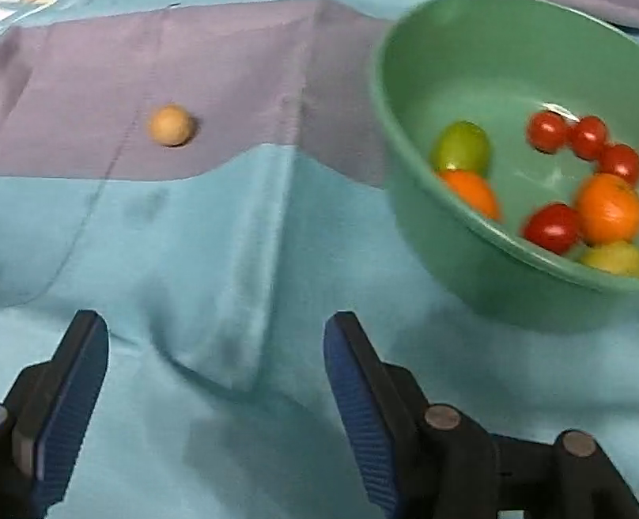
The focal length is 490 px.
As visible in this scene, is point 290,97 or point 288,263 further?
point 290,97

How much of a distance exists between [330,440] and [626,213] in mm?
188

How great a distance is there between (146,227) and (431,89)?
0.191 meters

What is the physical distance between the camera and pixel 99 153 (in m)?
0.293

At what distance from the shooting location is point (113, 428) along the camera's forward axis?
17.7cm

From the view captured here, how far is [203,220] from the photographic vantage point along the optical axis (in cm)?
24.4

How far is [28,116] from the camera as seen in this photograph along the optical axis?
315 mm

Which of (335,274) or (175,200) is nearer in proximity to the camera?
(335,274)

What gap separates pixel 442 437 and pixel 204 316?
0.460ft

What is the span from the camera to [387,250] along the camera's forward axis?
24.8 centimetres

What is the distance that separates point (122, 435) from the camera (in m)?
0.175

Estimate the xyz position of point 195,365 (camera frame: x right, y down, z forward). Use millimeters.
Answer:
(-47, 42, 181)

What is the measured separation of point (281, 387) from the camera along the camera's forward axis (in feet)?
0.650

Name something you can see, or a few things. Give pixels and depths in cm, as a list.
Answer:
- green fruit (460, 146): 24.8 cm

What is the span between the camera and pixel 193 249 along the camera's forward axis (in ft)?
0.770

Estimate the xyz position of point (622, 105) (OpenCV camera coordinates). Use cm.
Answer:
(20.3, -8.9, 26.0)

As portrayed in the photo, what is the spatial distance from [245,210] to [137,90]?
0.549 ft

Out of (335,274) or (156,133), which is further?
(156,133)
